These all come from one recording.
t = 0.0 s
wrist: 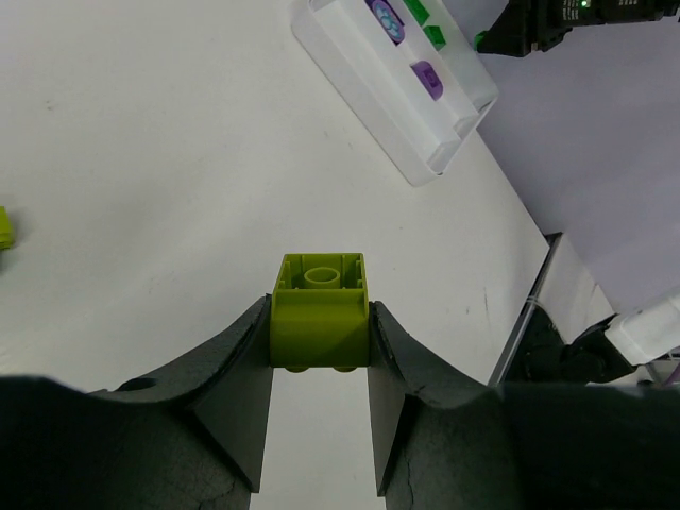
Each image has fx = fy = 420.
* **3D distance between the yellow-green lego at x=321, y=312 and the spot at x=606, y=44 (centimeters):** 65
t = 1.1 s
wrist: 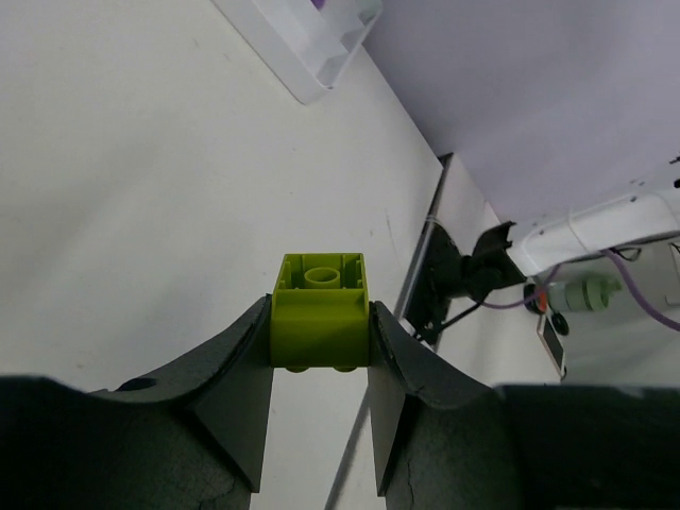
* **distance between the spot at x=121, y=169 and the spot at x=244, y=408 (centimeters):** 32
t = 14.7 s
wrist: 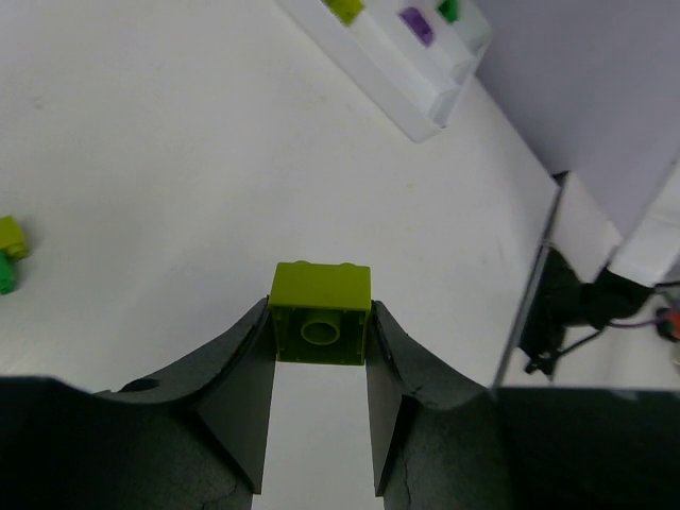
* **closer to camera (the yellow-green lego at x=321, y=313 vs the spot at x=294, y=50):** yellow-green lego at x=321, y=313
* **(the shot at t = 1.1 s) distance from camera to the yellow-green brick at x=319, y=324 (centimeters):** 13
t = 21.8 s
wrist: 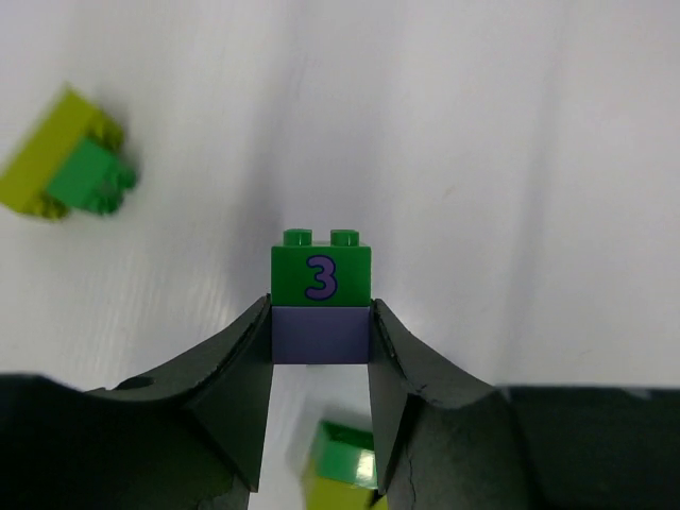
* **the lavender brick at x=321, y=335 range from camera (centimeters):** 13
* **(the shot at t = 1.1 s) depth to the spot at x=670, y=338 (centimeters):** 108
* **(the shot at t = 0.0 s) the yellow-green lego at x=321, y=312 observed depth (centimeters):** 13
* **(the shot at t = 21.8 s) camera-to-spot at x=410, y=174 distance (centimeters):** 27
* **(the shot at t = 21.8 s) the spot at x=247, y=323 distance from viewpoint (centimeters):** 11
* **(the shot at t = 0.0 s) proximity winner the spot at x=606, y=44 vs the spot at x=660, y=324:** spot at x=660, y=324
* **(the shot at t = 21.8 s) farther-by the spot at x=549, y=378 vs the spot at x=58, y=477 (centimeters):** 24
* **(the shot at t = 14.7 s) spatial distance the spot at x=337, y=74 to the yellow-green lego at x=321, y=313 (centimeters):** 44
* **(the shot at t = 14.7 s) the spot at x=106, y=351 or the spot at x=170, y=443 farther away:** spot at x=106, y=351
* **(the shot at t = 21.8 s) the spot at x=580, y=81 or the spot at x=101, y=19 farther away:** spot at x=580, y=81
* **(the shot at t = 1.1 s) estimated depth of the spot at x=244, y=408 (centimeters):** 9
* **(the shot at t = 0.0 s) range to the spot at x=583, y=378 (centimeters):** 54
